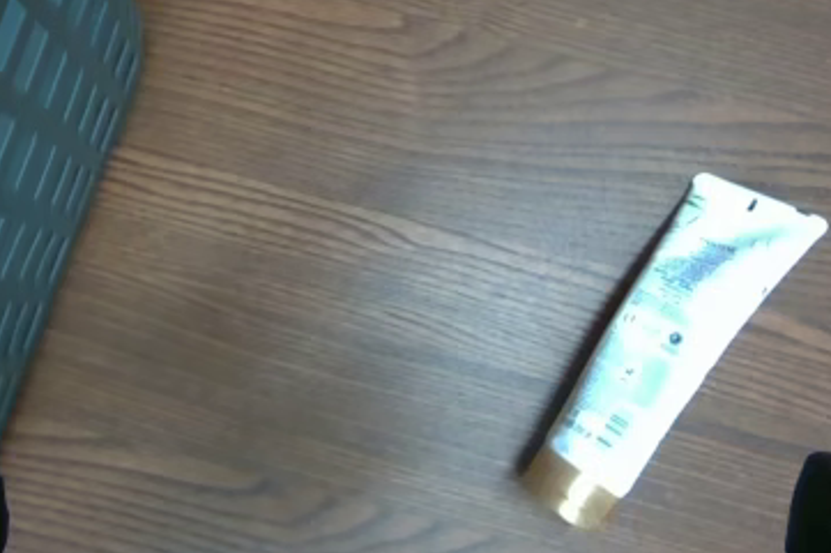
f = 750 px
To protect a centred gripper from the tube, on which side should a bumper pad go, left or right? right
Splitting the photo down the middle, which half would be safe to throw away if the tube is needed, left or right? left
